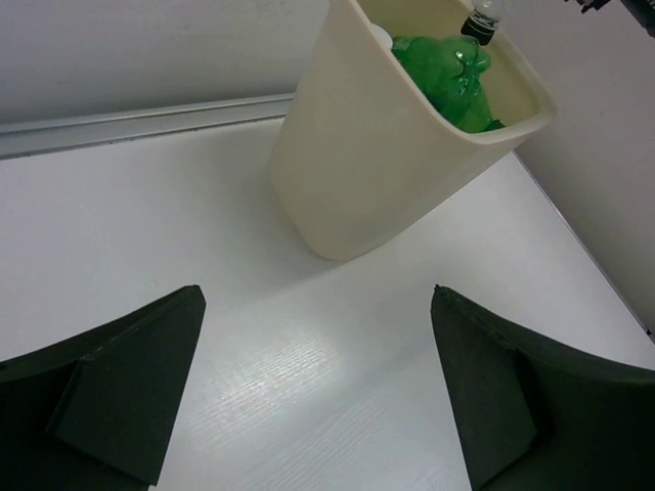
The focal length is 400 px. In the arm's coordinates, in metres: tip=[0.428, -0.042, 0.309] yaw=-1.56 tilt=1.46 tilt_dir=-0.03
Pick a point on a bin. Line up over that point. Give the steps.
Bin: at (366, 158)
Spot straight below the gripper: (208, 423)
Offset right in the image ≈ 0.086 m
Offset up in the image ≈ 0.203 m
Image right, in the arm's axes = (cos(yaw), sin(yaw)) = (cos(-1.56), sin(-1.56)) = (0.011, -1.000)
Image up, in the arm's axes = (-sin(yaw), cos(yaw)) = (1.000, 0.011)
Move = offset right × image right + offset up × image up = 0.086 × (0.011, -1.000) + 0.203 × (1.000, 0.011) = (0.204, -0.084) m
Goal = tip + move = (0.428, -0.042) + (0.204, -0.084) = (0.632, -0.126) m
Distance to move = √(0.204² + (-0.084)²) = 0.221 m
Lined up to begin with (within 0.02 m)? 0.221 ≥ 0.02, so no
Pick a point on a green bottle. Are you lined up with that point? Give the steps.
Green bottle: at (446, 67)
Spot straight below the gripper: (208, 423)
Offset right in the image ≈ 0.141 m
Offset up in the image ≈ 0.278 m
Image right, in the arm's axes = (cos(yaw), sin(yaw)) = (cos(-1.56), sin(-1.56)) = (0.011, -1.000)
Image up, in the arm's axes = (-sin(yaw), cos(yaw)) = (1.000, 0.011)
Move = offset right × image right + offset up × image up = 0.141 × (0.011, -1.000) + 0.278 × (1.000, 0.011) = (0.280, -0.138) m
Goal = tip + move = (0.428, -0.042) + (0.280, -0.138) = (0.708, -0.180) m
Distance to move = √(0.280² + (-0.138)²) = 0.312 m
Lined up (within 0.02 m)? 0.312 ≥ 0.02, so no
